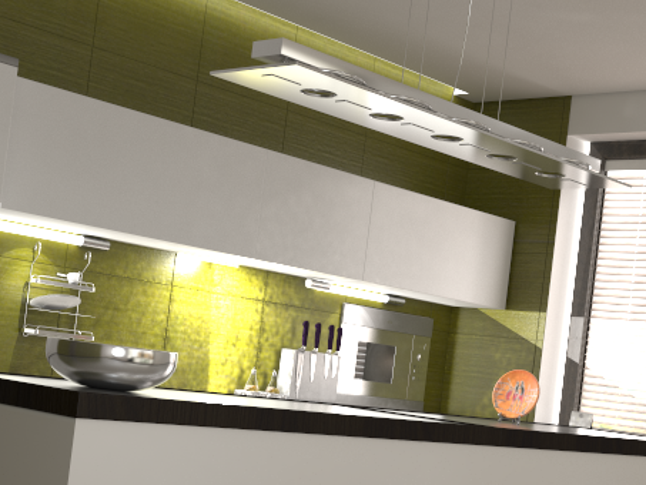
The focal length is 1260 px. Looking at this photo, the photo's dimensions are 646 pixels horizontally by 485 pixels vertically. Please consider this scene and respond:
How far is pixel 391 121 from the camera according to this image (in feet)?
12.4

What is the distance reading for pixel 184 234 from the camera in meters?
4.65

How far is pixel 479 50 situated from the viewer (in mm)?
5482

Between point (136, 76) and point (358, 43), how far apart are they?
114 centimetres

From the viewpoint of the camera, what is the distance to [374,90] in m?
3.42

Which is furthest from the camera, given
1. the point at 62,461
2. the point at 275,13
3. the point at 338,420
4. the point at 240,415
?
the point at 275,13

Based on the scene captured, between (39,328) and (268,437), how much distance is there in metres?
1.92

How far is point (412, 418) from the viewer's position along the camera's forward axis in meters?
3.57

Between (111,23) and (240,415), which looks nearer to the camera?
(240,415)

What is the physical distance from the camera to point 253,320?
5373mm

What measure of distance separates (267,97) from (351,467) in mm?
2595

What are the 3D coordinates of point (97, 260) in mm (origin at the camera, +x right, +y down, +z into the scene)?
(-853, 68, 4772)

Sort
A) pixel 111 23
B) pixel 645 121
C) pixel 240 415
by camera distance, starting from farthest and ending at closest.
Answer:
pixel 645 121 → pixel 111 23 → pixel 240 415

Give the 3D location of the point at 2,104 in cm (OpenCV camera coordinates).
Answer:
(-99, -42, 393)

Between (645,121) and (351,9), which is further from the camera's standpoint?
(645,121)

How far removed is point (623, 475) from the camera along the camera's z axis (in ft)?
13.4

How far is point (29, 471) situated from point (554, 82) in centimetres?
387

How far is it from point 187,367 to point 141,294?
1.26 feet

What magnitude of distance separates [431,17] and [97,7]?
1.31 metres

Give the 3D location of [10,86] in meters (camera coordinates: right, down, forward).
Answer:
(-0.97, -0.48, 3.95)

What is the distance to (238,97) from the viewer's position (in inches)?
208

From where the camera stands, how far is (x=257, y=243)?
194 inches

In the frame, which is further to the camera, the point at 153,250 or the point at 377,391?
the point at 377,391
